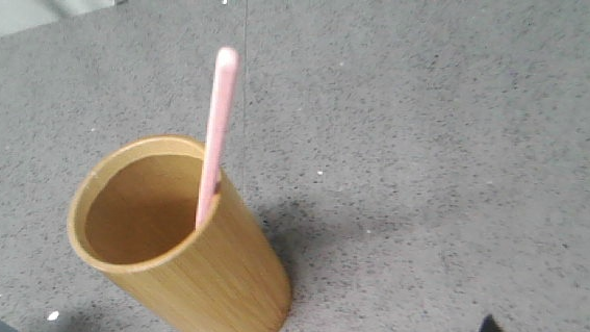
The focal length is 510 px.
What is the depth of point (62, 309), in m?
0.40
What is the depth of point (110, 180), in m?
0.28
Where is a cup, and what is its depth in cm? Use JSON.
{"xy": [212, 278], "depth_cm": 26.0}
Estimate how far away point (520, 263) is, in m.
0.33
